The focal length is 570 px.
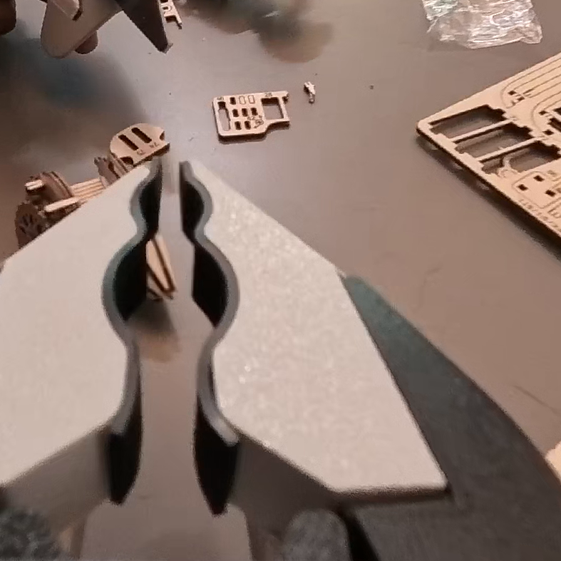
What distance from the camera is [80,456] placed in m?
0.067

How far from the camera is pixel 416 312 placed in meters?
0.225

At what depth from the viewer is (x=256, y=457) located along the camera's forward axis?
2.84 inches

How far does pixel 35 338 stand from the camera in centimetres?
7.8

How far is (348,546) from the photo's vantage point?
65 millimetres

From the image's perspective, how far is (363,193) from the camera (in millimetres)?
254

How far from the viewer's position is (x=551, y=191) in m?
0.256

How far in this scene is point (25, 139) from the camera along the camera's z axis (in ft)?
0.827

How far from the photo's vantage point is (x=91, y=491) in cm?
7.2
